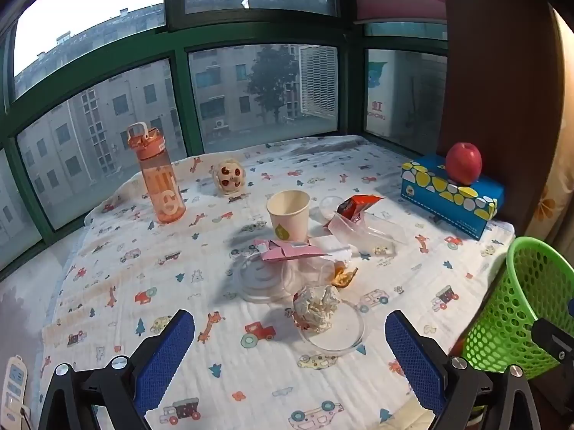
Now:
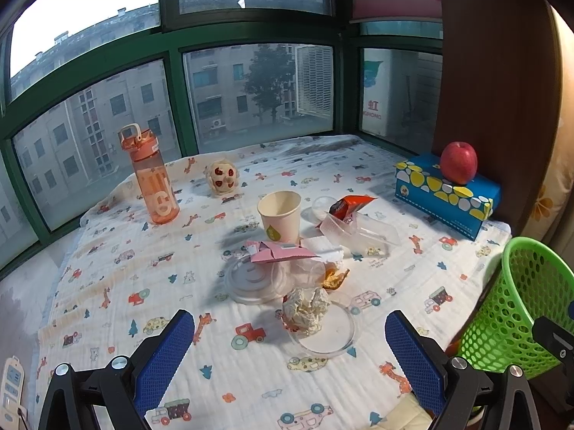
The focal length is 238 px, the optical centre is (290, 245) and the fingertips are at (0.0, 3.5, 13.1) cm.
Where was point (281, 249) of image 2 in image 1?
[292, 247]
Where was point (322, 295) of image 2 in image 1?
[333, 293]
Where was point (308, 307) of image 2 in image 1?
[319, 304]
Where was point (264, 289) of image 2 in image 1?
[274, 287]
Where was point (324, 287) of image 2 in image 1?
[334, 285]
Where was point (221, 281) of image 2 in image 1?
[230, 280]
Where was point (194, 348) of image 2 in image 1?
[203, 346]
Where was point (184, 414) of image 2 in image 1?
[193, 413]
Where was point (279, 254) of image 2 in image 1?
[290, 252]
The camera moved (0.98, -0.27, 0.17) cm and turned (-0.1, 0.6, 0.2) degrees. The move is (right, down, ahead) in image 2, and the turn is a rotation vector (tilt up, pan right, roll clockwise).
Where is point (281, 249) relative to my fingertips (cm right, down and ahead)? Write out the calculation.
In image 1: (292, 247)
Lens distortion: small
Without the rotation = (292, 247) rotated by (0.1, -0.6, -0.2) degrees = (290, 247)
Parallax in x = 290 − 281 = 9 px, too small to triangulate
Estimated depth ≈ 28.0 cm
Right of the camera = (x − centre x) × depth / focal length = (281 − 290) × 28.0 / 238 = -1.1 cm
Down from the camera = (y − centre y) × depth / focal length = (249 − 245) × 28.0 / 238 = 0.5 cm
From the fingertips = (right, down, depth) − fingertips = (-1.1, 0.5, 28.0) − (0.0, 3.5, 13.1) = (-1.1, -3.0, 14.9) cm
Between the fingers? no
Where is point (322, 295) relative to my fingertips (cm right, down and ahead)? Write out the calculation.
In image 1: (333, 293)
Lens distortion: small
Without the rotation = (333, 293) rotated by (0.1, -0.6, -0.2) degrees = (331, 292)
Parallax in x = 331 − 322 = 9 px, too small to triangulate
Estimated depth ≈ 25.0 cm
Right of the camera ≈ 3.5 cm
Down from the camera ≈ 5.4 cm
From the fingertips = (right, down, depth) − fingertips = (3.5, 5.4, 25.0) − (0.0, 3.5, 13.1) = (3.5, 1.9, 11.9) cm
Between the fingers? no
